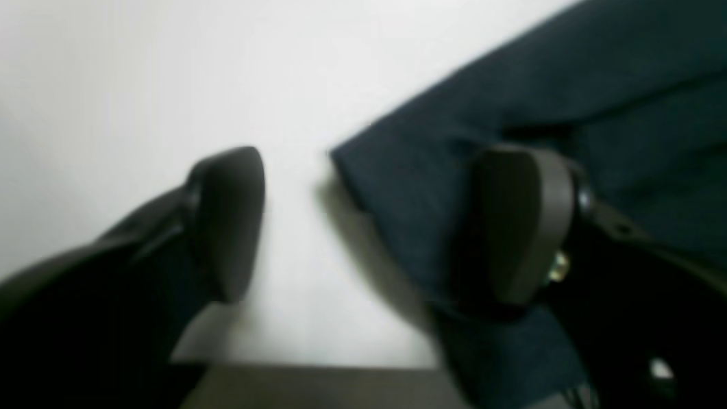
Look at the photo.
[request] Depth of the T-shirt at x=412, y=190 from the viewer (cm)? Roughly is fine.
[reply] 15 centimetres.
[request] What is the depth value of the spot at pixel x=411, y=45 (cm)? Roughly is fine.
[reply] 15 centimetres.
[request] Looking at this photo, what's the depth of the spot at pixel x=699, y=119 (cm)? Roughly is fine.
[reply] 14 centimetres.
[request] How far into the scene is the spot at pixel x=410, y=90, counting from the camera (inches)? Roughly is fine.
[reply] 6 inches.
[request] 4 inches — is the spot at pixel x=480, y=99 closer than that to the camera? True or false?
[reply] False.
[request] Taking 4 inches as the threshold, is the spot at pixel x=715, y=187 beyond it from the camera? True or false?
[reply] True.
